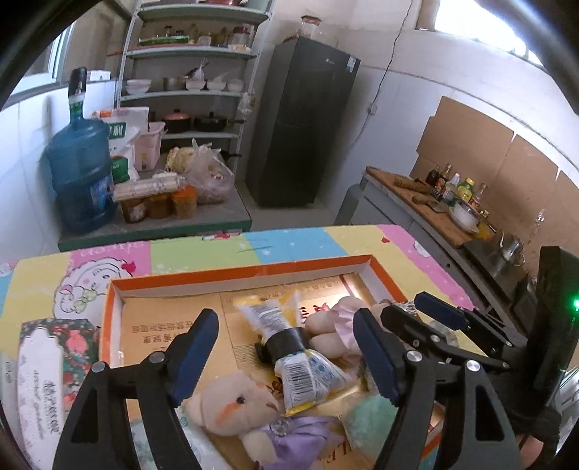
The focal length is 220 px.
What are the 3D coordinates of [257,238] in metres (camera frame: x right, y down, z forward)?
(-0.040, -0.020, 0.299)

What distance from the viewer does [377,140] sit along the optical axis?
148.2 cm

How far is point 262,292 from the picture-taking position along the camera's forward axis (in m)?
0.224

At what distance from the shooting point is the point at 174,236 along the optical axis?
2.391 ft

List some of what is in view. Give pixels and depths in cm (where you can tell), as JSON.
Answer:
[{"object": "purple dress", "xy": [235, 401], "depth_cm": 11.0}, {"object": "water jug", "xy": [80, 176]}, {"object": "orange-rimmed cardboard box", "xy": [239, 275], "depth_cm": 20.9}, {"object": "floral tissue pack", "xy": [47, 362]}, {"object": "pink dress", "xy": [346, 331], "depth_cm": 17.5}]

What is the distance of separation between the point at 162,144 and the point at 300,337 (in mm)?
1745

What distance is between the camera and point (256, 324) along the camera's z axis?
0.170 meters

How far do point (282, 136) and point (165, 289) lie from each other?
1607mm

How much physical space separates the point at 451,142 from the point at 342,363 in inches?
56.74

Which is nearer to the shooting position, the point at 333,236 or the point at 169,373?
the point at 169,373

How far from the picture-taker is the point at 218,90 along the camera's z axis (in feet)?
4.044

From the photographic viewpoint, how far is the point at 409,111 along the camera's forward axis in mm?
1164

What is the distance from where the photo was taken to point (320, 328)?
0.612 ft

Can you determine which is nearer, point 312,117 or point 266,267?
point 266,267

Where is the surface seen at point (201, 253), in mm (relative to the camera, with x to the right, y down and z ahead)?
(-102, 1, 252)

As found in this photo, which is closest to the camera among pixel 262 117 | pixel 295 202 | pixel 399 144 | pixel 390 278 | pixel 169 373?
pixel 169 373

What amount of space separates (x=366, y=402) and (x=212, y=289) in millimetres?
167

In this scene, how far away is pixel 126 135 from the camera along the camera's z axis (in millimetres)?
714
